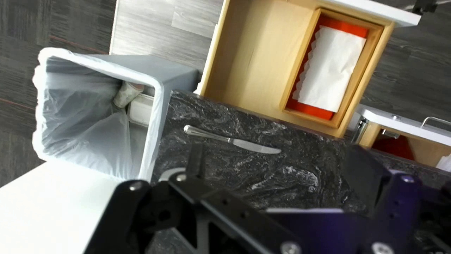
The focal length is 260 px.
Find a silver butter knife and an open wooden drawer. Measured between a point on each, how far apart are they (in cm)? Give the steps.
Silver butter knife: pixel (232, 141), depth: about 60.3 cm
Open wooden drawer: pixel (260, 52), depth: about 68.8 cm
Gap across the image: about 24.4 cm
Depth gap = 68.8 - 60.3 = 8.5 cm
Distance = sqrt(gap across the image^2 + depth gap^2) = sqrt(24.4^2 + 8.5^2) = 25.8 cm
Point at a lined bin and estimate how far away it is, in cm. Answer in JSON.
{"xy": [159, 92], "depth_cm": 75.6}
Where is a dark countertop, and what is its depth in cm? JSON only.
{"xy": [299, 165], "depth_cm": 60.7}
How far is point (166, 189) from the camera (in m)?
0.113
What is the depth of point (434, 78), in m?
1.320
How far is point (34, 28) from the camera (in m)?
1.454
